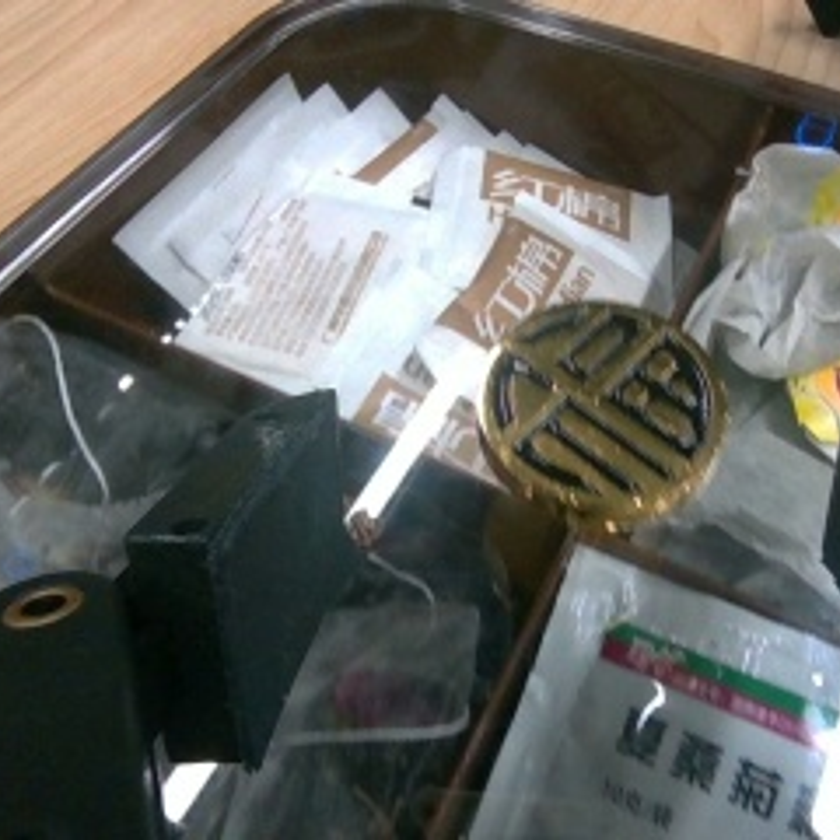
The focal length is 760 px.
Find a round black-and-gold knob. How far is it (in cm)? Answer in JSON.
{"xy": [607, 414], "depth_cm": 9.6}
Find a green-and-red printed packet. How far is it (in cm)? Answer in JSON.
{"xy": [705, 719], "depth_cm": 11.6}
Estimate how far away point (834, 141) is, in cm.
18.0
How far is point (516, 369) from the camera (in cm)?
10.0
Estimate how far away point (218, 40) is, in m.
0.289
